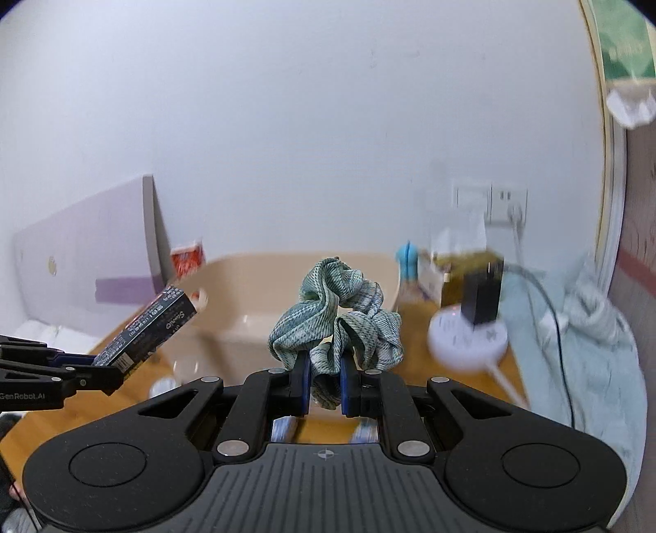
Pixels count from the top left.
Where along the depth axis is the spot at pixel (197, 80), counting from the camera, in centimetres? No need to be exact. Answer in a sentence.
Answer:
The range from the camera to the spot at pixel (197, 80) is 58 centimetres.
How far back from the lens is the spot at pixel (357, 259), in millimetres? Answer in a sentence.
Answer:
The spot at pixel (357, 259) has a depth from the camera of 408 millimetres.
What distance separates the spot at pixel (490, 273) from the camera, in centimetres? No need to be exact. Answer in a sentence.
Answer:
In this image, the depth of the spot at pixel (490, 273) is roughly 34 centimetres.
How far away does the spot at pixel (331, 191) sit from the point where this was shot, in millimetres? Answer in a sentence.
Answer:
The camera is separated from the spot at pixel (331, 191) by 645 millimetres.
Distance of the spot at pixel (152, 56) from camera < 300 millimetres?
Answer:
No
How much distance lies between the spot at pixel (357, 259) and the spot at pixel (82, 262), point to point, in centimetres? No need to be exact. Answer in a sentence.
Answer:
The distance from the spot at pixel (357, 259) to the spot at pixel (82, 262) is 104 centimetres.
